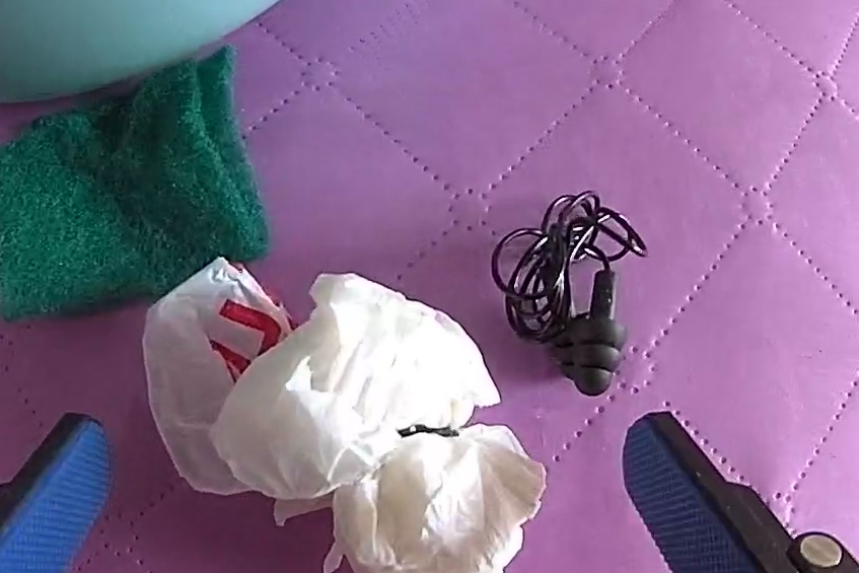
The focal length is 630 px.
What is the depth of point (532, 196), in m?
0.158
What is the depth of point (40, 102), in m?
0.173
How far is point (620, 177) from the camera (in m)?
0.158
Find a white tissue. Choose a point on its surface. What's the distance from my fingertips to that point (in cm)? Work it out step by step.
Where the fingertips would meet: pixel (377, 410), depth ≈ 12.9 cm
White tissue: pixel (374, 365), depth ≈ 10.2 cm
Forward = object depth - fingertip depth = 10.2 - 12.9 = -2.7 cm
Right of the fingertips ≈ -0.1 cm
Down from the fingertips ≈ -1.5 cm
Straight-line distance = √(forward² + right² + down²) = √((-2.7)² + (-0.1)² + (-1.5)²) = 3.1 cm
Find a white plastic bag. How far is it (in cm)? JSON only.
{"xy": [217, 319], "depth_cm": 13.1}
